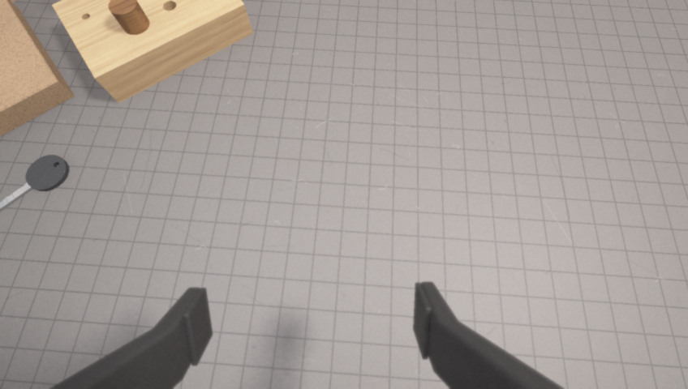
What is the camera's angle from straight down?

about 21 deg

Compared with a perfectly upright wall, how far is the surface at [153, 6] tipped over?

about 90 deg

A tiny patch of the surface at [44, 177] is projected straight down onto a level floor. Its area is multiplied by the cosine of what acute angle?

about 0 deg

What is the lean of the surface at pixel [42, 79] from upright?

about 90 deg

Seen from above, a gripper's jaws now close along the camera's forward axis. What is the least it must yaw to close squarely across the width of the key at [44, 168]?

about 36 deg

